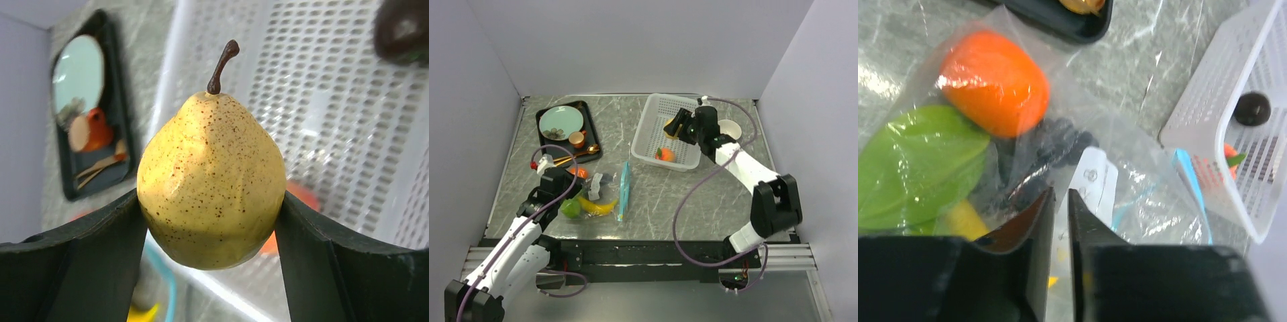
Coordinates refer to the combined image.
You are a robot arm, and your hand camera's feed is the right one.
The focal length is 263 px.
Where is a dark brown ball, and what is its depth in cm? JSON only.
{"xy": [1251, 108], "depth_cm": 49.0}
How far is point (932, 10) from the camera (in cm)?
19.3
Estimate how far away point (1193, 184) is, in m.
0.395
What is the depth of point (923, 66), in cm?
19.3
